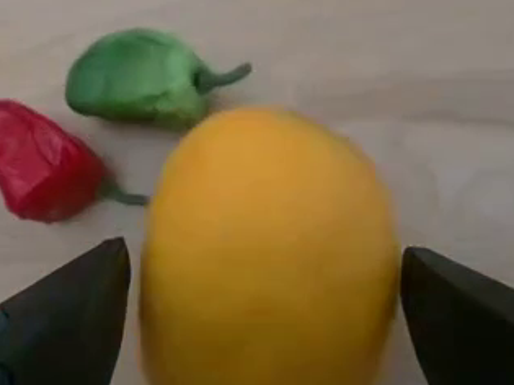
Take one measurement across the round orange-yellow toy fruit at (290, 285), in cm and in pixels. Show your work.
Physical size: about 5.1 cm
Endpoints: (141, 285), (398, 285)
Size in the image = 398 - 141 = 257 px
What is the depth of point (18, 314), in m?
0.071
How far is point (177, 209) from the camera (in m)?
0.100
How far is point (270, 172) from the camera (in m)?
0.098
